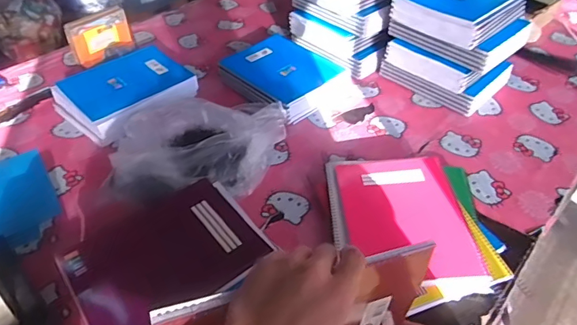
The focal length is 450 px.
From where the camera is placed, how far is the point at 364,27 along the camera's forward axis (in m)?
1.081

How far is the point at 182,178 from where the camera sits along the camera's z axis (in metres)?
0.833

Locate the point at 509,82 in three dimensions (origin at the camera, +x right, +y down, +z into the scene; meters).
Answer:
(0.584, -0.213, 1.157)

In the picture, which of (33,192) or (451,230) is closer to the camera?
(451,230)

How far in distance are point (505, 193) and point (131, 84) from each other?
840 mm

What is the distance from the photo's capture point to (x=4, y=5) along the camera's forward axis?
2157 millimetres

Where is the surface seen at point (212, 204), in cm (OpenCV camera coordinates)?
(-12.5, 6.7, 76.9)

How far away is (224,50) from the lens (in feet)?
4.300

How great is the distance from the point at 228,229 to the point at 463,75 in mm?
635

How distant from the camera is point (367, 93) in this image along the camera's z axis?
113.4cm

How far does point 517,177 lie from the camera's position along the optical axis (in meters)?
0.927

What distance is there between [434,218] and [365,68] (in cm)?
50.5

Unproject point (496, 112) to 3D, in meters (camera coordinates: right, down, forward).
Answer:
(0.511, -0.124, 1.086)

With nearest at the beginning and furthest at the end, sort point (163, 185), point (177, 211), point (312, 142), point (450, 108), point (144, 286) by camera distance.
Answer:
point (144, 286)
point (177, 211)
point (163, 185)
point (312, 142)
point (450, 108)

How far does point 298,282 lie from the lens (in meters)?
0.339

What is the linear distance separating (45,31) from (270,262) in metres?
2.338

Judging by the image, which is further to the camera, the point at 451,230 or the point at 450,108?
the point at 450,108

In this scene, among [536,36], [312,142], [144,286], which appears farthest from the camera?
[536,36]

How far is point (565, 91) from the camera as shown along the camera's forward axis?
116.7 centimetres

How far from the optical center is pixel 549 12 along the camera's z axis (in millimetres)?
1359

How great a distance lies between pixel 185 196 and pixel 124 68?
474 millimetres

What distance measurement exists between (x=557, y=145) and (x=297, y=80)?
61.0 cm

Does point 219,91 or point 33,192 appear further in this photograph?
point 219,91
